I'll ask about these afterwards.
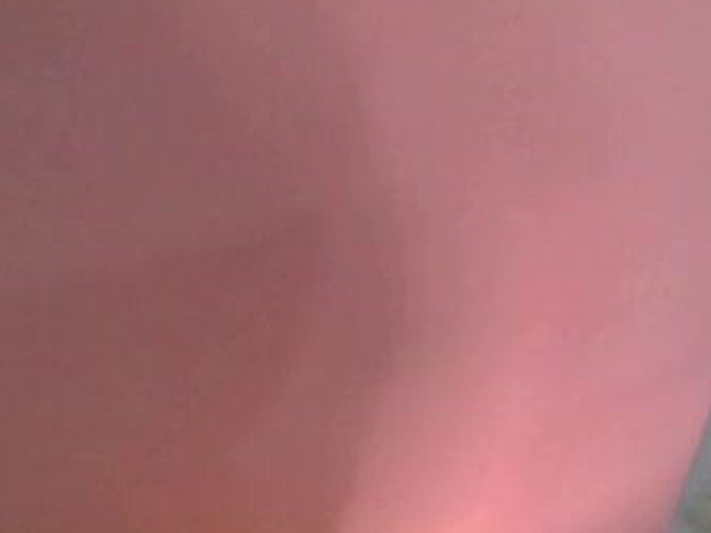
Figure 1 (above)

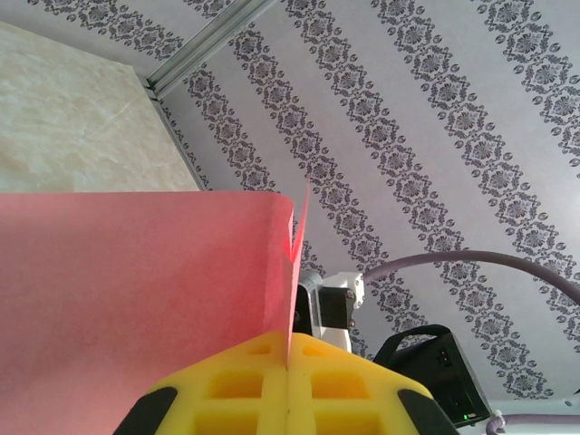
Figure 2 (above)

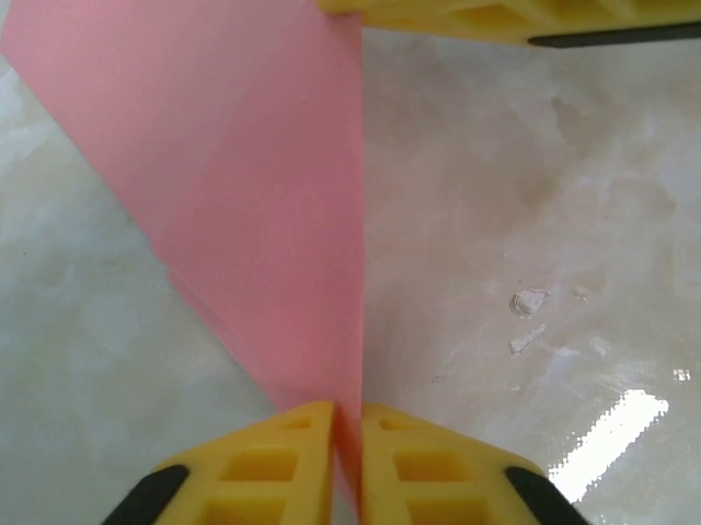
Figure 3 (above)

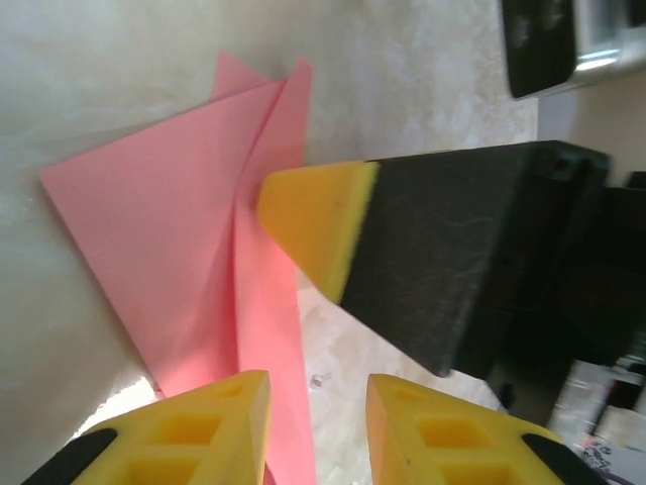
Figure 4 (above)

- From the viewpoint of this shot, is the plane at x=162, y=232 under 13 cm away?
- yes
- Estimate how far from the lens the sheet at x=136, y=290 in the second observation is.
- 12.5 cm
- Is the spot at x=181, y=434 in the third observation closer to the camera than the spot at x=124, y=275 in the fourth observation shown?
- no
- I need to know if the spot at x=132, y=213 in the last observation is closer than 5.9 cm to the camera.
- no
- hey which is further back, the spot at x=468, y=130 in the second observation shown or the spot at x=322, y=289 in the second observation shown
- the spot at x=468, y=130 in the second observation shown
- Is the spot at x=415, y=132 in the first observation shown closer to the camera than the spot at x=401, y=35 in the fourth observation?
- yes
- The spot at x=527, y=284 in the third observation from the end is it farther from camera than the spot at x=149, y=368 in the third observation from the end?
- yes
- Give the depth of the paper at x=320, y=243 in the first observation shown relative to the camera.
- 6.7 cm
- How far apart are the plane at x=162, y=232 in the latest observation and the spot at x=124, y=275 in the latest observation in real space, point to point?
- 1.4 cm
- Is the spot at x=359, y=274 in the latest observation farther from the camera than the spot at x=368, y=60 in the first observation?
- yes
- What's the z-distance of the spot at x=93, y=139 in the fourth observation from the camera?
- 8.6 cm
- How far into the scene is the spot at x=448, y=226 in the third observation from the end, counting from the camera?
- 65.7 cm
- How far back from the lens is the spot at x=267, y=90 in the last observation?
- 12.5 cm
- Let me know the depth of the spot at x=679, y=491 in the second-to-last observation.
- 10.5 cm
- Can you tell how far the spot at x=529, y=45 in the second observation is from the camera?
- 57.4 cm
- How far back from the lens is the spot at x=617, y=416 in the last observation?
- 8.3 cm
